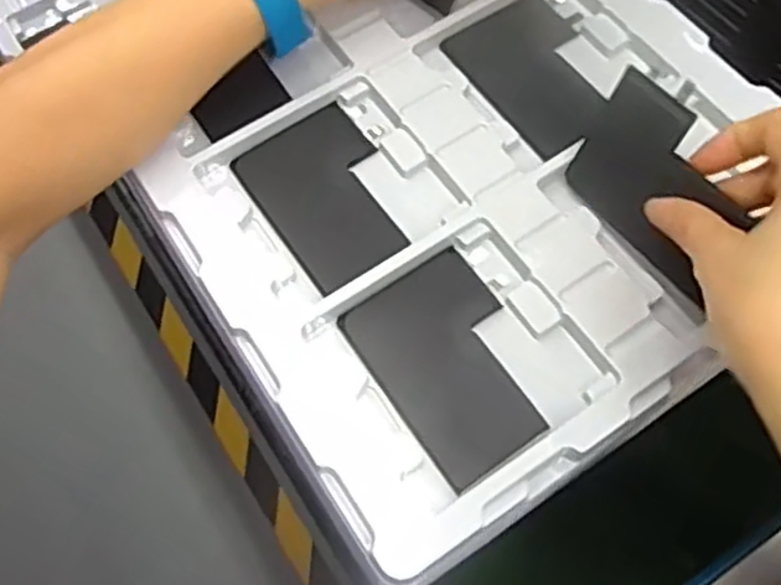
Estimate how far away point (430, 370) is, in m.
0.339
